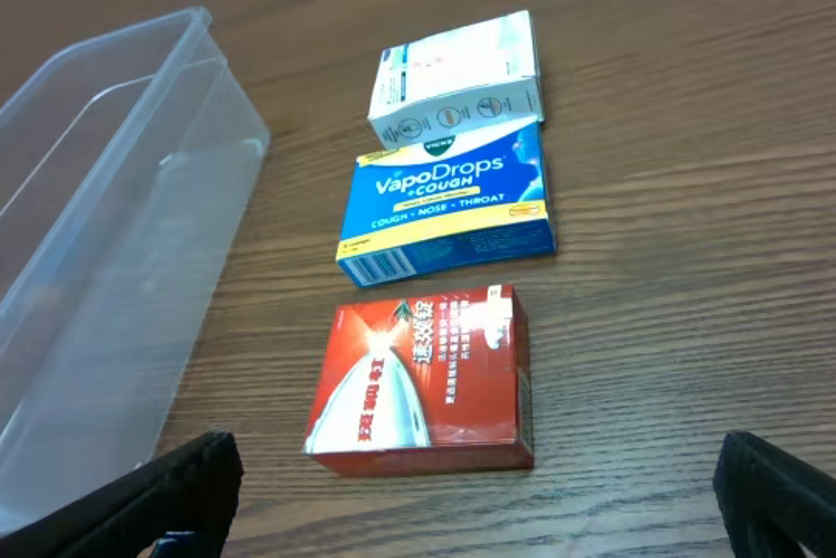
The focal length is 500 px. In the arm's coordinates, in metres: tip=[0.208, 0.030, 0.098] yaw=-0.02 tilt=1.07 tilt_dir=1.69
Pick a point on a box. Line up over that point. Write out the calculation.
Box: pixel (421, 402)
Where the gripper would land: (546, 548)
Offset right in the image ≈ -0.042 m
Offset up in the image ≈ 0.048 m
Image right, in the arm's axes = (cos(yaw), sin(yaw)) = (cos(-0.02), sin(-0.02)) = (1.000, -0.020)
Image up, in the arm's axes = (-sin(yaw), cos(yaw)) = (0.020, 1.000)
Move = offset right × image right + offset up × image up = -0.042 × (1.000, -0.020) + 0.048 × (0.020, 1.000) = (-0.041, 0.049) m
Target = tip + move = (0.208, 0.030) + (-0.041, 0.049) = (0.167, 0.079) m
Distance to move = √((-0.041)² + 0.049²) = 0.064 m
Lined up already (within 0.02 m)? 0.064 ≥ 0.02, so no
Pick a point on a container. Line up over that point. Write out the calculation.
Container: pixel (126, 140)
Where the gripper would land: (546, 548)
Offset right in the image ≈ -0.186 m
Offset up in the image ≈ 0.173 m
Image right, in the arm's axes = (cos(yaw), sin(yaw)) = (cos(-0.02), sin(-0.02)) = (1.000, -0.020)
Image up, in the arm's axes = (-sin(yaw), cos(yaw)) = (0.020, 1.000)
Move = offset right × image right + offset up × image up = -0.186 × (1.000, -0.020) + 0.173 × (0.020, 1.000) = (-0.183, 0.177) m
Target = tip + move = (0.208, 0.030) + (-0.183, 0.177) = (0.025, 0.207) m
Distance to move = √((-0.183)² + 0.177²) = 0.255 m
Lined up already (within 0.02 m)? 0.255 ≥ 0.02, so no
